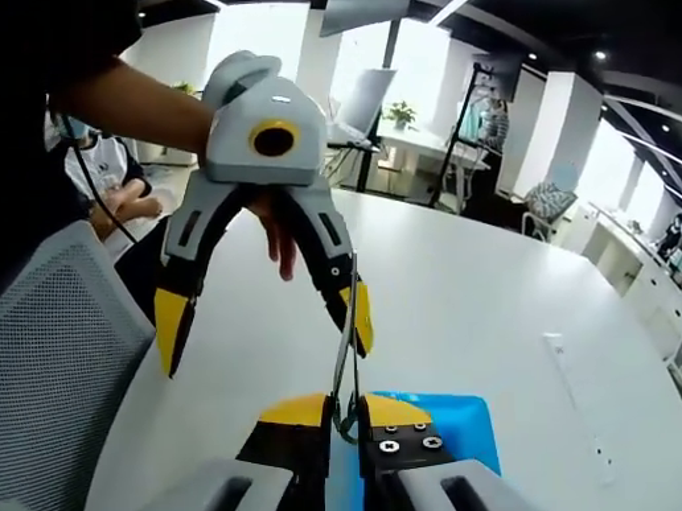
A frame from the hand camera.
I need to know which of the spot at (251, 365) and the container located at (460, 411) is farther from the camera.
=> The spot at (251, 365).
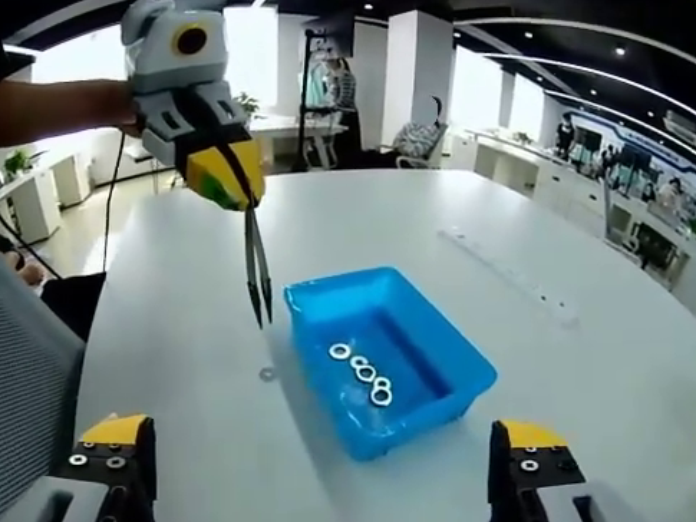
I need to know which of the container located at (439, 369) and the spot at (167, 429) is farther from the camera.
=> The container located at (439, 369).
